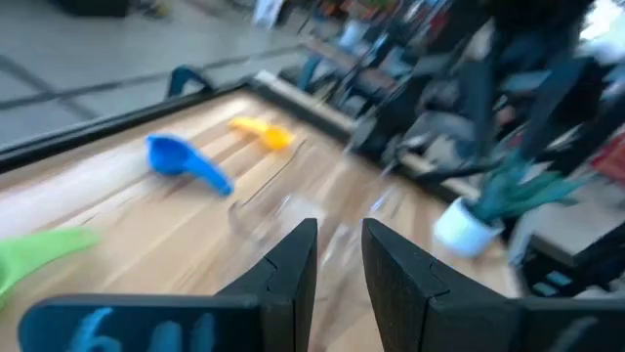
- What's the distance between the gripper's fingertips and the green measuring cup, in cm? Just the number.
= 30.2
